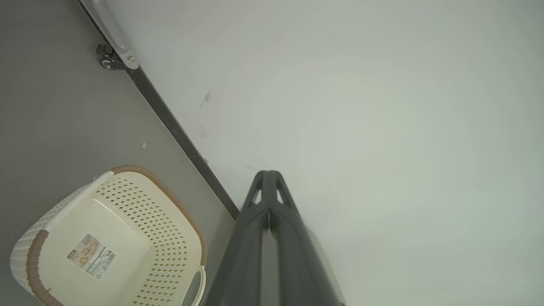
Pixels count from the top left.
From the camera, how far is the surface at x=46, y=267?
28.2 cm.
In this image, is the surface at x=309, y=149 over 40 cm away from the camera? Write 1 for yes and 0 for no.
1
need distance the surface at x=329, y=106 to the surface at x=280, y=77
11.3 cm.
